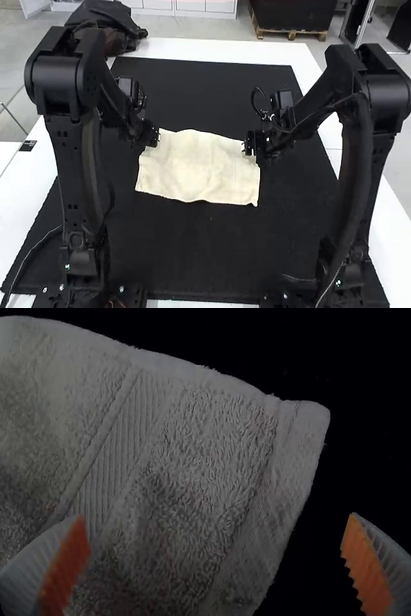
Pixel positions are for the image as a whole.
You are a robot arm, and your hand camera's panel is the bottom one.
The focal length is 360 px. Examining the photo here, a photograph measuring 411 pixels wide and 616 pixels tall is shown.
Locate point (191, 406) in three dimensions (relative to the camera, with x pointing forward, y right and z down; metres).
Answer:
(0.138, -0.008, -0.024)

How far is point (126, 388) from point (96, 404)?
0.015 m

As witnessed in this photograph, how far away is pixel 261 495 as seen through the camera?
12.6 cm

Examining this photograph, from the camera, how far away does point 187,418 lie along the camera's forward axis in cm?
13.7

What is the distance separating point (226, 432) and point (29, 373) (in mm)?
112

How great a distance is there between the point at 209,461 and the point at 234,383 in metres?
0.032

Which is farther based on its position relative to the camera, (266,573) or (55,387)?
(55,387)

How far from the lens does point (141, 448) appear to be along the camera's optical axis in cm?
14.0

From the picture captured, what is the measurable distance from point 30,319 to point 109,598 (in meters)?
0.165

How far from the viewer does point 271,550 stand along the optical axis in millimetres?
120

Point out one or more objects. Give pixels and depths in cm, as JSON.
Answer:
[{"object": "towel", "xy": [193, 455], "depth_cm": 13.4}]

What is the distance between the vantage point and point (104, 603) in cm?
12.5

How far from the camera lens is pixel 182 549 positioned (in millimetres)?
127

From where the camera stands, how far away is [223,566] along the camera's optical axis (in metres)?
0.124

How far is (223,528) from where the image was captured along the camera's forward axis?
0.410ft

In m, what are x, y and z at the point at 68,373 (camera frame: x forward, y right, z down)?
(0.155, -0.069, -0.047)
